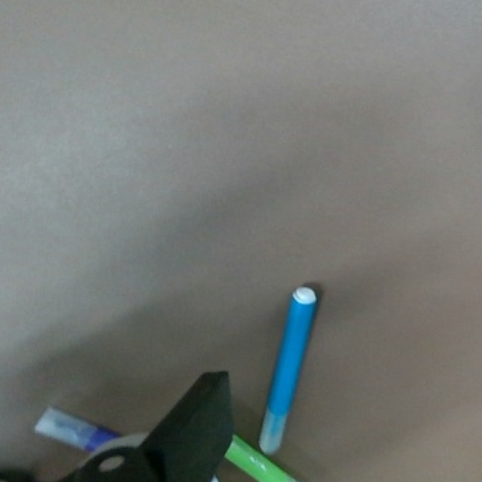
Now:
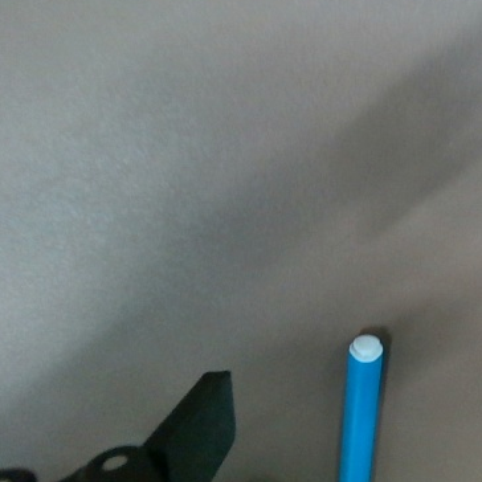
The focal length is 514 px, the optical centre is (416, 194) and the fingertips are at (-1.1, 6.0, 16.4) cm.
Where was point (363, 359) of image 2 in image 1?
[303, 302]
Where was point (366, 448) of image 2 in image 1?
[293, 367]
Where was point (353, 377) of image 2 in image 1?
[292, 316]
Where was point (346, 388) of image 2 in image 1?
[286, 324]
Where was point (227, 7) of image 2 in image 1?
[256, 64]
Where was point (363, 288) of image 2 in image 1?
[309, 253]
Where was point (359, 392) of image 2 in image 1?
[295, 325]
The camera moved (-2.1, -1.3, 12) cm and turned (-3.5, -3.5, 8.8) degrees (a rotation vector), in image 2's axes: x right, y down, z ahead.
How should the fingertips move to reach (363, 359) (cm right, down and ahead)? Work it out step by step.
Match in image 1: (303, 302)
Lens distortion: small
Without the rotation = (303, 302) rotated by (3.5, 3.5, -8.8) degrees = (352, 282)
Parallax in y = 282 - 359 = -77 px
Pixels from centre = 282 - 194 = 88 px
Depth = (focal length · move down - pixels from centre · move ahead) / parallax = (514 · (-1.3) - 88 · 12) / (-77) = (-668.2 - 1056) / (-77) = -1724.2 / (-77) = 22.4 cm
Right of the camera = (x - centre x) · depth / focal length = (363 - 416) · 22.4 / 514 = -2.3 cm
Down from the camera = (y - centre y) · depth / focal length = (359 - 194) · 22.4 / 514 = 7.2 cm
Offset = (right, down, depth) - fingertips = (-2.3, 7.2, 22.4) - (-1.1, 6.0, 16.4) = (-1.2, 1.2, 6.0) cm
Would the fingertips close on that exact spot? no
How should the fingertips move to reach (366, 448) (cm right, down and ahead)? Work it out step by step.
Match in image 1: (293, 367)
Lens distortion: small
Without the rotation = (293, 367) rotated by (3.5, 3.5, -8.8) degrees = (352, 345)
Parallax in y = 345 - 448 = -103 px
Pixels from centre = 345 - 194 = 151 px
Depth = (focal length · move down - pixels from centre · move ahead) / parallax = (514 · (-1.3) - 151 · 12) / (-103) = (-668.2 - 1812) / (-103) = -2480.2 / (-103) = 24.1 cm
Right of the camera = (x - centre x) · depth / focal length = (366 - 416) · 24.1 / 514 = -2.3 cm
Down from the camera = (y - centre y) · depth / focal length = (448 - 194) · 24.1 / 514 = 11.9 cm
Offset = (right, down, depth) - fingertips = (-2.3, 11.9, 24.1) - (-1.1, 6.0, 16.4) = (-1.2, 5.9, 7.7) cm
Would the fingertips close on that exact spot? no
